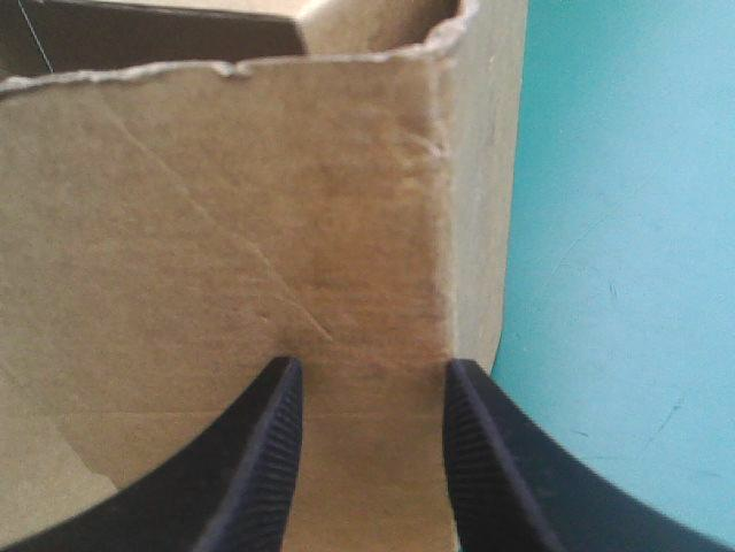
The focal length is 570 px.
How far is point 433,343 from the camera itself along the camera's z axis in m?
0.114

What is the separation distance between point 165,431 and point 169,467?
0.083 meters

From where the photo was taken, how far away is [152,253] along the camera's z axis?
114 millimetres

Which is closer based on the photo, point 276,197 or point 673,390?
point 276,197

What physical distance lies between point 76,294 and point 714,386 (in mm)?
226

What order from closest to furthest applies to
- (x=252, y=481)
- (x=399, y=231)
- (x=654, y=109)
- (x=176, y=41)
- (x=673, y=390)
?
(x=252, y=481) → (x=399, y=231) → (x=176, y=41) → (x=673, y=390) → (x=654, y=109)

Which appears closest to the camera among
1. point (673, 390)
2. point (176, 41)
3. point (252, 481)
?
point (252, 481)

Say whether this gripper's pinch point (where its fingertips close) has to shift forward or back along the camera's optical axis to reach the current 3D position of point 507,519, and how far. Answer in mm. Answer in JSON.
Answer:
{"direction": "back", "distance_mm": 47}

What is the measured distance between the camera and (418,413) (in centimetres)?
12.8

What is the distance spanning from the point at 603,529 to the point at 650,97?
28.0cm

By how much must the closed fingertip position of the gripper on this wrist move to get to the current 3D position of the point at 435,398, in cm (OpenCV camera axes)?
(1.4, 0.0, 0.2)

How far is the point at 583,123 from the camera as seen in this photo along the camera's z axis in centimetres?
29.6

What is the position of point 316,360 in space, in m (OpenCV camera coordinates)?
(-0.011, 0.024, 0.123)

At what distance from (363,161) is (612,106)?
24.8cm

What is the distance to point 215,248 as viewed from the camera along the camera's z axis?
110 millimetres

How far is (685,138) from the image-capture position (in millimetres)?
277

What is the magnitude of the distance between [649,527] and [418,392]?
0.063m

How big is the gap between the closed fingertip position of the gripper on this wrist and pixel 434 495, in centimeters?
4.3

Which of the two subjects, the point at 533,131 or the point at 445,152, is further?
the point at 533,131

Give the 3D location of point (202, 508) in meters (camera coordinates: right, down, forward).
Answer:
(-0.019, 0.030, 0.067)

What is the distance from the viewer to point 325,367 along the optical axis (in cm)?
12.4

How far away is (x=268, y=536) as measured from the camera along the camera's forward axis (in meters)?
0.091

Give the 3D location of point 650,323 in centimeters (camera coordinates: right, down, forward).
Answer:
(12.0, 3.1, 24.1)

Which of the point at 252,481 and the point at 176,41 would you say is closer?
the point at 252,481

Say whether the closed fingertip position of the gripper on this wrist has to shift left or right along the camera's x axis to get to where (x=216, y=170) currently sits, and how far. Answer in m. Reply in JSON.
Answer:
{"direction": "left", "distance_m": 0.027}

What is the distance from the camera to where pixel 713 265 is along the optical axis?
246mm

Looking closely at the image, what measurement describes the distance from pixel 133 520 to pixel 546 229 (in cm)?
24.2
